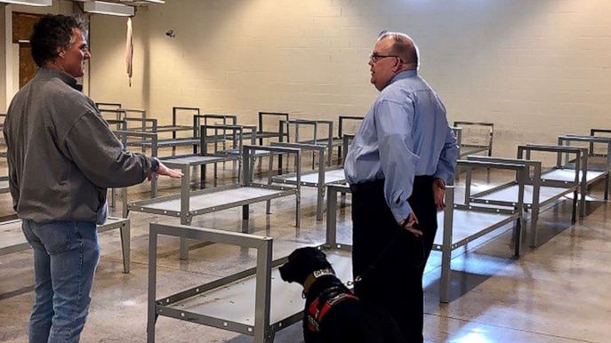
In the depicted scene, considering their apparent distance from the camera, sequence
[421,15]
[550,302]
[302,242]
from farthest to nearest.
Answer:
[421,15] → [302,242] → [550,302]

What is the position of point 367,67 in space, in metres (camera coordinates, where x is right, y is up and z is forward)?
(0.97, 1.62, 12.01)

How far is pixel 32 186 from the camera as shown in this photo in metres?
2.41

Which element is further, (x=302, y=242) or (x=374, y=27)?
(x=374, y=27)

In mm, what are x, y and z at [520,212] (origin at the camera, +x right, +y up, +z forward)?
(1569, -301, 5708)

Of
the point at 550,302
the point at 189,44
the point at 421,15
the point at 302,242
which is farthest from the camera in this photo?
the point at 189,44

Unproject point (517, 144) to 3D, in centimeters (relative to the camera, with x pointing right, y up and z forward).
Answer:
(307, 40, 1134)

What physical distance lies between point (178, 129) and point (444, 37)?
14.7 feet

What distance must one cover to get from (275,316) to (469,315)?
5.20 feet

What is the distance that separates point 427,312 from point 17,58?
12159 millimetres

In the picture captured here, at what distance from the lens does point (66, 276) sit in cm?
247

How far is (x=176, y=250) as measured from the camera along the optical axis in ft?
18.1

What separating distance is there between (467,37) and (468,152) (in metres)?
2.23

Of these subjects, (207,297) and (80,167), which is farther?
(207,297)

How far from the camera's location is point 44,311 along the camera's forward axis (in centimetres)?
258

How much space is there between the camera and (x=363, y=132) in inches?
115

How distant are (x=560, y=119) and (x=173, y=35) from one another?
7160 mm

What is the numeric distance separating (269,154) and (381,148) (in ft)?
16.4

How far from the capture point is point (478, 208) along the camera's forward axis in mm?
5778

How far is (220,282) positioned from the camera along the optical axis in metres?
3.44

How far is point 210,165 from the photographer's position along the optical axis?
10.5 meters

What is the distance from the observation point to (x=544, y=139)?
1114 centimetres

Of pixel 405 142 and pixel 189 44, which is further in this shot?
pixel 189 44
